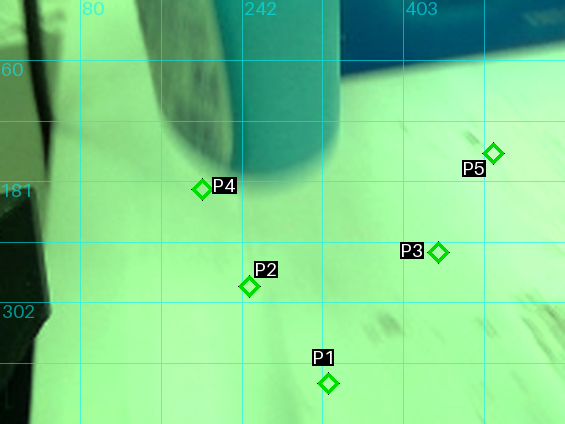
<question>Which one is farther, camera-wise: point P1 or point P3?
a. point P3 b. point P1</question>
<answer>a. point P3</answer>
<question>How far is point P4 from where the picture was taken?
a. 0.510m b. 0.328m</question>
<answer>b. 0.328m</answer>
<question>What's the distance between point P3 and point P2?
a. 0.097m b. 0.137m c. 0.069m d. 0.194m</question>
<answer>a. 0.097m</answer>
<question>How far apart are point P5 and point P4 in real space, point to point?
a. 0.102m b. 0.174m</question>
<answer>b. 0.174m</answer>
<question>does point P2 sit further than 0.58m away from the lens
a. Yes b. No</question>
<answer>b. No</answer>
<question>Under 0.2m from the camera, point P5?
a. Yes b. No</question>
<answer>b. No</answer>
